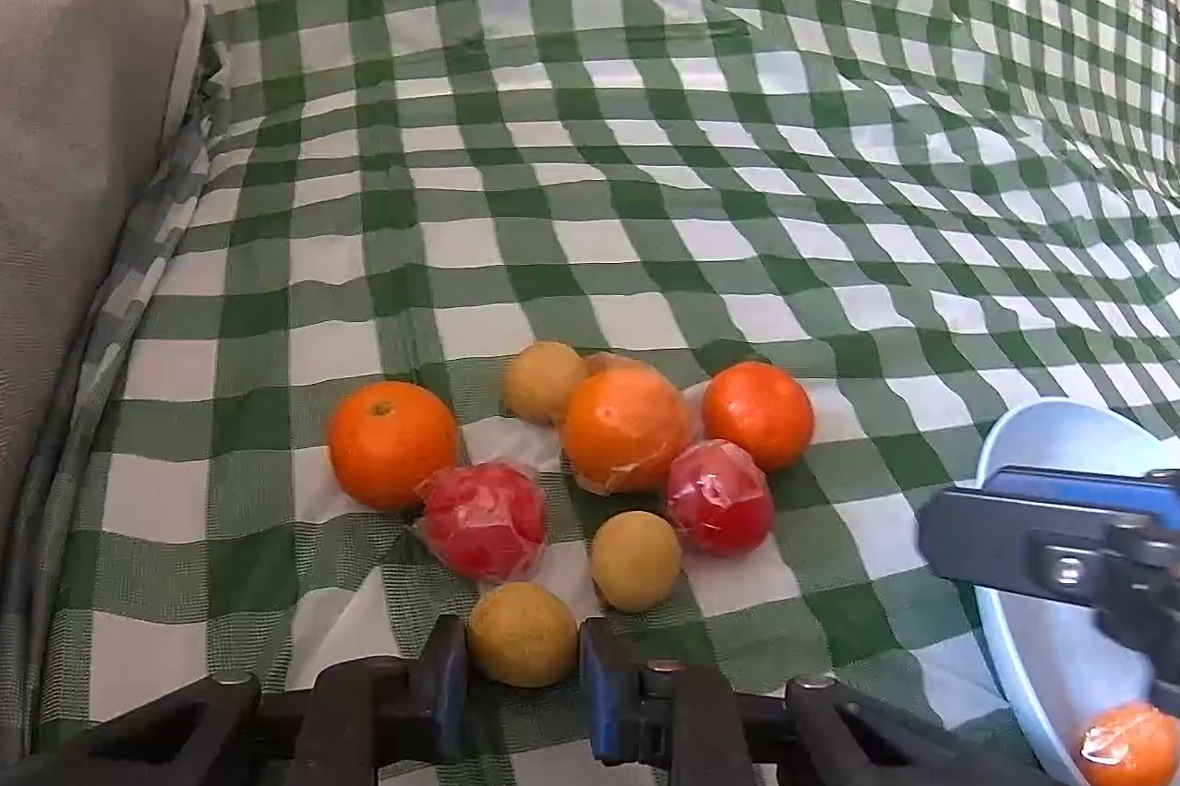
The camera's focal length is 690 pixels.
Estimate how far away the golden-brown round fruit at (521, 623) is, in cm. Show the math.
Real span ≈ 2.3 cm
Opposite edges: (521, 582), (521, 686)
Span in pixels = 686 − 582 = 104 px
Distance from the camera = focal length × real span ÷ span in pixels = 690 × 2.3 ÷ 104 = 15.3 cm
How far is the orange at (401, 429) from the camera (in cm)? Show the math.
Real span ≈ 3.7 cm
Opposite edges: (344, 489), (435, 396)
Span in pixels = √((435 − 344)² + (489 − 396)²) = 130 px
Distance from the camera = focal length × real span ÷ span in pixels = 690 × 3.7 ÷ 130 = 19.6 cm
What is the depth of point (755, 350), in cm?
26.2
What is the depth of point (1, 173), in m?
0.138
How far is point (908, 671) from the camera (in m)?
0.176
